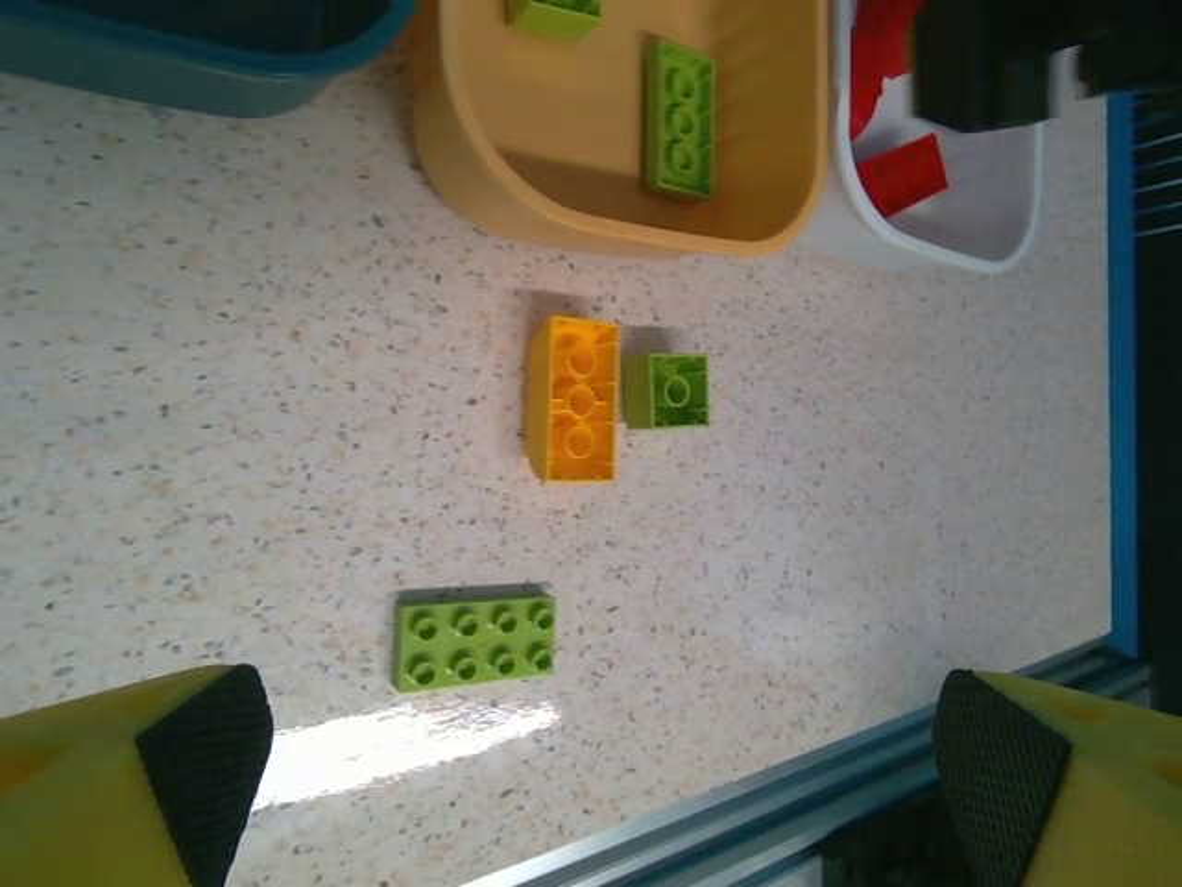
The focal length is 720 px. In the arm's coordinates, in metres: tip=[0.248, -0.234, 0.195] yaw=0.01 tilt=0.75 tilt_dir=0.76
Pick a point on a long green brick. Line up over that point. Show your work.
Long green brick: at (475, 640)
Where the gripper would land: (301, 548)
Offset right in the picture ≈ 0.060 m
Offset up in the picture ≈ -0.038 m
Picture right, in the arm's axes = (cos(yaw), sin(yaw)) = (cos(0.01), sin(0.01)) = (1.000, 0.010)
Picture up, in the arm's axes = (-sin(yaw), cos(yaw)) = (-0.010, 1.000)
Move = offset right · picture right + offset up · picture up = 0.060 · (1.000, 0.010) + (-0.038) · (-0.010, 1.000) = (0.060, -0.037) m
New position = tip + move = (0.248, -0.234) + (0.060, -0.037) = (0.308, -0.271) m
Length of the move = √(0.060² + (-0.037)²) = 0.070 m
Lined up before the move (within 0.02 m)? 0.070 ≥ 0.02, so no
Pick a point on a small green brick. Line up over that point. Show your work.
Small green brick: at (678, 388)
Where the gripper would land: (301, 548)
Offset right in the picture ≈ 0.150 m
Offset up in the picture ≈ 0.061 m
Picture right, in the arm's axes = (cos(yaw), sin(yaw)) = (cos(0.01), sin(0.01)) = (1.000, 0.010)
Picture up, in the arm's axes = (-sin(yaw), cos(yaw)) = (-0.010, 1.000)
Move = offset right · picture right + offset up · picture up = 0.150 · (1.000, 0.010) + 0.061 · (-0.010, 1.000) = (0.149, 0.062) m
New position = tip + move = (0.248, -0.234) + (0.149, 0.062) = (0.397, -0.172) m
Length of the move = √(0.149² + 0.062²) = 0.161 m
Lined up before the move (within 0.02 m)? 0.161 ≥ 0.02, so no
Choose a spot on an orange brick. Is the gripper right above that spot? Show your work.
Orange brick: at (577, 396)
Where the gripper would land: (301, 548)
Offset right in the picture ≈ 0.100 m
Offset up in the picture ≈ 0.055 m
Picture right, in the arm's axes = (cos(yaw), sin(yaw)) = (cos(0.01), sin(0.01)) = (1.000, 0.010)
Picture up, in the arm's axes = (-sin(yaw), cos(yaw)) = (-0.010, 1.000)
Move = offset right · picture right + offset up · picture up = 0.100 · (1.000, 0.010) + 0.055 · (-0.010, 1.000) = (0.099, 0.056) m
New position = tip + move = (0.248, -0.234) + (0.099, 0.056) = (0.347, -0.178) m
Length of the move = √(0.099² + 0.056²) = 0.114 m
Lined up (within 0.02 m)? 0.114 ≥ 0.02, so no
